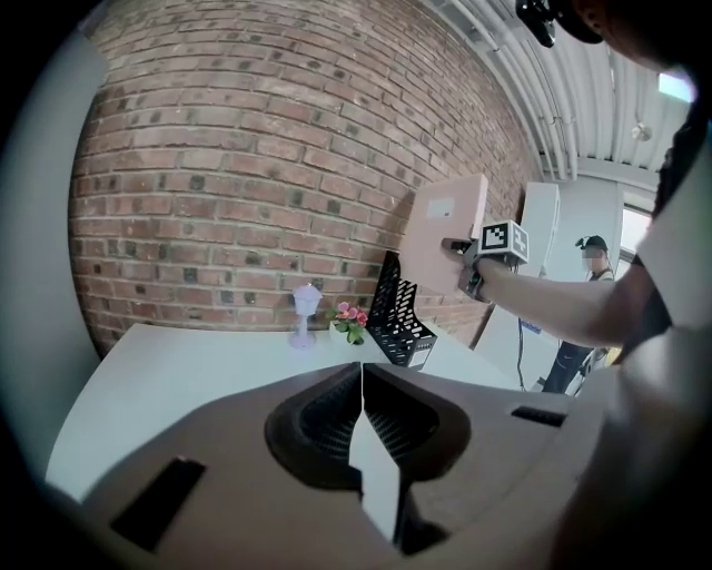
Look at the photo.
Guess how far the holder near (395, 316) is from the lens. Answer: Maybe 53.8 centimeters.
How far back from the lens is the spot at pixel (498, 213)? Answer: Approximately 86.5 centimeters.
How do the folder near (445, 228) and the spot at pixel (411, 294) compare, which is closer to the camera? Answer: The folder near (445, 228).
